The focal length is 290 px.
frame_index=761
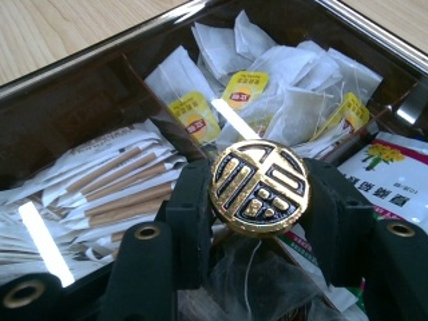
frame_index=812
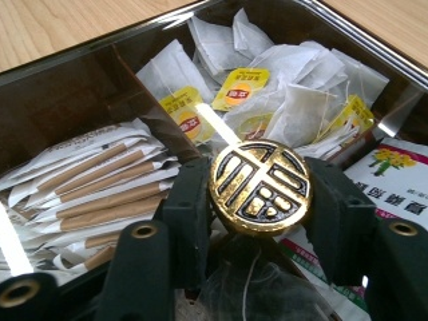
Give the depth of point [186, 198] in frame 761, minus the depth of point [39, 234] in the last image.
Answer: -43 millimeters
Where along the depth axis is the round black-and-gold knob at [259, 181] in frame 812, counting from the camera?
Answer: Approx. 91 millimeters
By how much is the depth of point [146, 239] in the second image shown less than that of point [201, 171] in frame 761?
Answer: 28 millimeters
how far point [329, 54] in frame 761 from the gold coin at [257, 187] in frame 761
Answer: Approx. 138 millimeters
